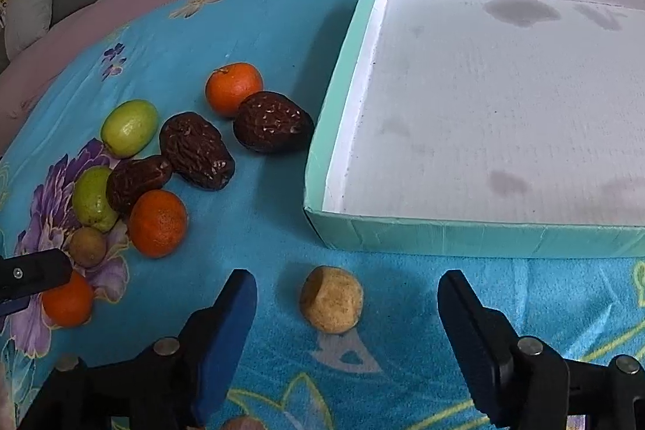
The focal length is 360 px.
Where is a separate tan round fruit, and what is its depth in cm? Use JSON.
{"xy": [332, 300], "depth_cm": 12.1}
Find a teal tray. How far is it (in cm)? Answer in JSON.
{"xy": [550, 236], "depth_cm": 10.7}
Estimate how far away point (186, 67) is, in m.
0.295
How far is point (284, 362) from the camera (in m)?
0.127
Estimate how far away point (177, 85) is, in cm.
28.0
